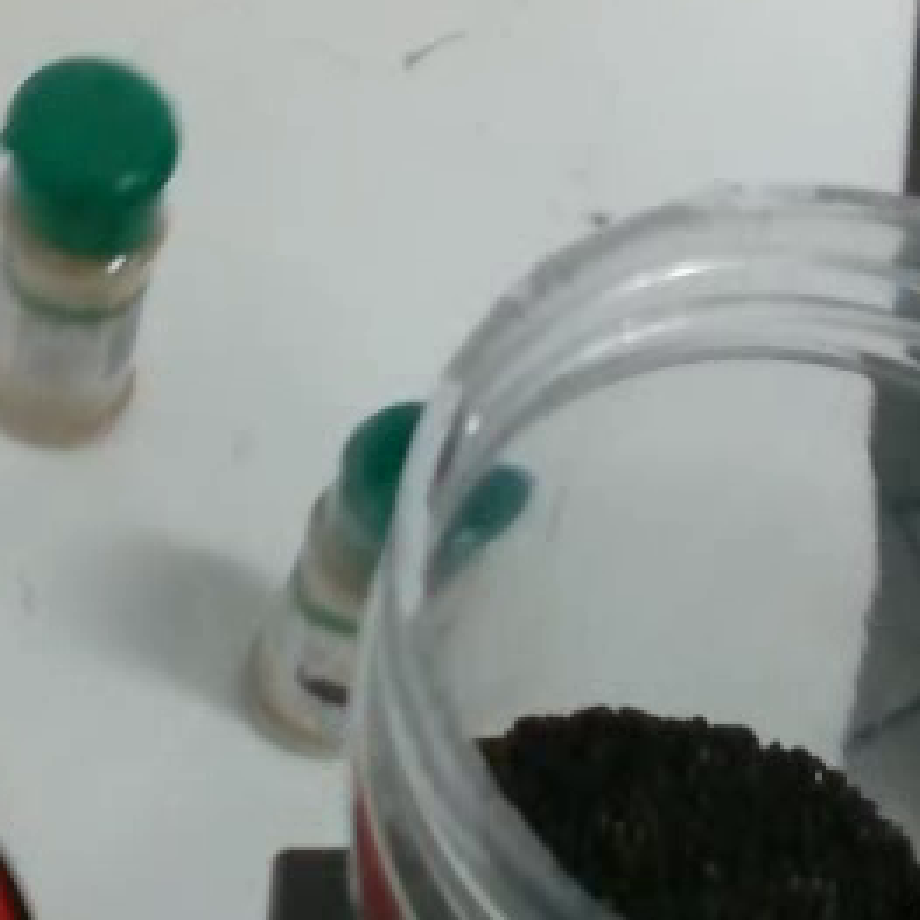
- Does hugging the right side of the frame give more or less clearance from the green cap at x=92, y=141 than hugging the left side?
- more
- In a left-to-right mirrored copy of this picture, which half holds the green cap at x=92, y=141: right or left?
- right
